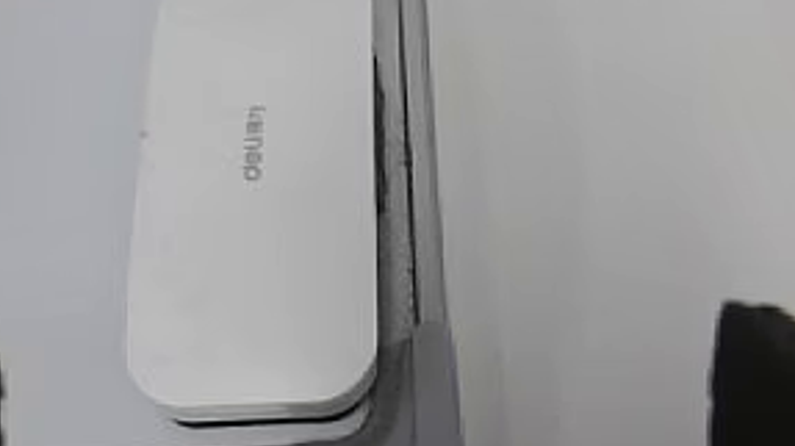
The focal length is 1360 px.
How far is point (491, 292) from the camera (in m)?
0.36
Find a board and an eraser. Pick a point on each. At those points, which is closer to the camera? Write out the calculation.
Board: pixel (23, 114), depth ≈ 39.8 cm
Eraser: pixel (256, 184), depth ≈ 35.1 cm
Comparison: 35.1 < 39.8
Closer: eraser
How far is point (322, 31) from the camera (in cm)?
37.9
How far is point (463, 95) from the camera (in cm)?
39.5
